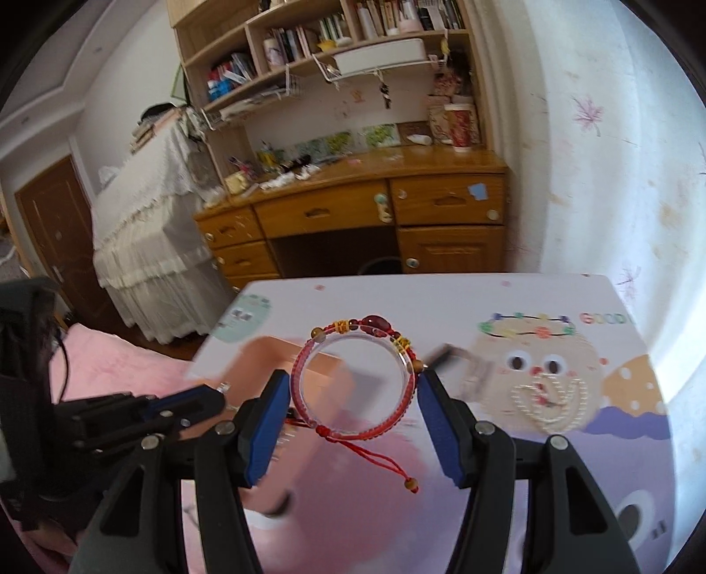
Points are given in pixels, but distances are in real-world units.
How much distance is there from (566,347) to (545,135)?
345mm

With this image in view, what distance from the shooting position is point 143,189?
3.249 ft

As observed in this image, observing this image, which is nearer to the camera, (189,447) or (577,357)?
(189,447)

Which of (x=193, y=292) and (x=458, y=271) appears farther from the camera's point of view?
(x=193, y=292)

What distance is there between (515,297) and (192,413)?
377 millimetres

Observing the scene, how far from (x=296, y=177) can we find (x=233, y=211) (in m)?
0.270

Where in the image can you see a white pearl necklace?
(552, 406)

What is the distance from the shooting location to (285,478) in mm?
202

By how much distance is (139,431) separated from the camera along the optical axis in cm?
10.3

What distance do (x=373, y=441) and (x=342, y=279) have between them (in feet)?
0.904

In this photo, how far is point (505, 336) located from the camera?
0.920ft

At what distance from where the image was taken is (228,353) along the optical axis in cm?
37.2

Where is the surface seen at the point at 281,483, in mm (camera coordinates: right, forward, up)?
(-65, 198, -162)

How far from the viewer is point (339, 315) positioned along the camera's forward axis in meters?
0.380

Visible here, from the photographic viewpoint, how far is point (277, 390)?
97 millimetres

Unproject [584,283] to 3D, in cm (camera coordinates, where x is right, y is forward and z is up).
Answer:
(35.1, 29.9, 3.1)

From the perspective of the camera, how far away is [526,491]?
151 mm

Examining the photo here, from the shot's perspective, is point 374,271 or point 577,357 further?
point 374,271
